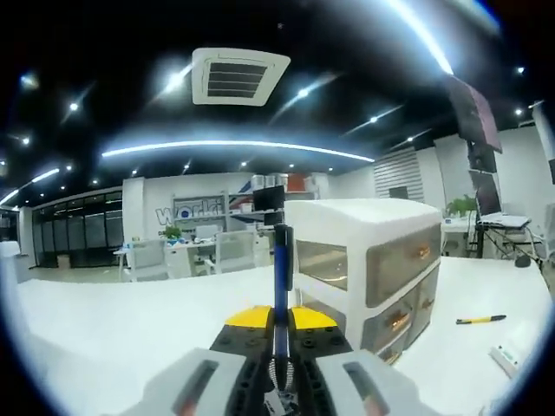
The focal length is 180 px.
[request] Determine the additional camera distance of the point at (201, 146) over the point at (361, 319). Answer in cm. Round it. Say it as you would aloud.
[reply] three hundred forty centimetres
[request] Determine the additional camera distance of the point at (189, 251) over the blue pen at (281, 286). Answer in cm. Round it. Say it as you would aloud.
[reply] two hundred nineteen centimetres
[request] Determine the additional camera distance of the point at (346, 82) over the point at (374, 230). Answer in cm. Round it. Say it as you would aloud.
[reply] one hundred seventy-nine centimetres
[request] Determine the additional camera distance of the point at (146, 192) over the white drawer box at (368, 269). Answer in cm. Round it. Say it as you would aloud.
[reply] three hundred eighty-eight centimetres
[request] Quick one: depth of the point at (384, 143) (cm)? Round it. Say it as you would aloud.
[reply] three hundred eighty-four centimetres
